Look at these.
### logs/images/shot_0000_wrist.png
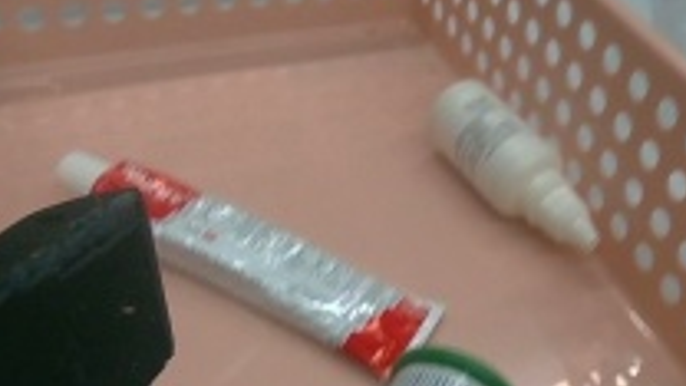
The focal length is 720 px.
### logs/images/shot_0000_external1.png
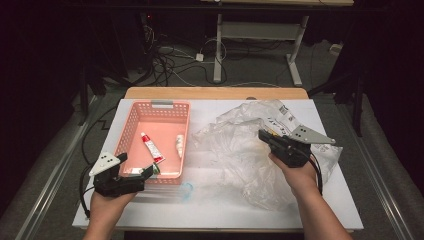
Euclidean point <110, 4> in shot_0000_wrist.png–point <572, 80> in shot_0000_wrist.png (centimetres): 19.1
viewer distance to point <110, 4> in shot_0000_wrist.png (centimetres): 32.2
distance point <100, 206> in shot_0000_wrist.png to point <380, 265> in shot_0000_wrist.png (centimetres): 17.4
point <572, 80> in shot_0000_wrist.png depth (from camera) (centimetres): 24.6
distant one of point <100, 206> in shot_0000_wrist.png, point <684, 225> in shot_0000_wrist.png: point <684, 225> in shot_0000_wrist.png
